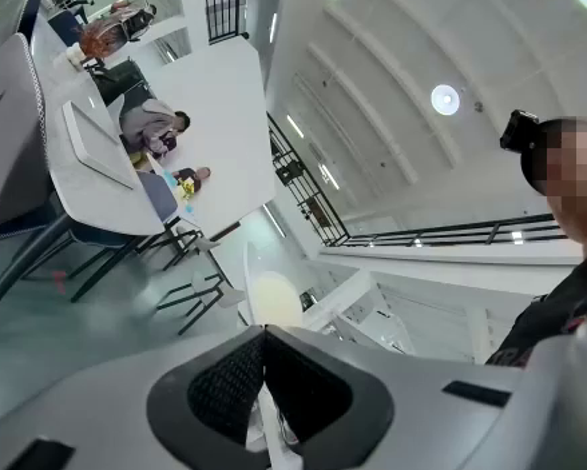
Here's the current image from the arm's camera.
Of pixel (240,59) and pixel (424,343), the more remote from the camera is pixel (240,59).
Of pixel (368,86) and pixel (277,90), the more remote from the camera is pixel (277,90).
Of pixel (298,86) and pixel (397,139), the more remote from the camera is pixel (298,86).
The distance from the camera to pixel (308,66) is 5.07 m.
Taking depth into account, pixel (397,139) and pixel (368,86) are 1.54 m apart.
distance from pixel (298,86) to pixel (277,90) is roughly 0.75 m
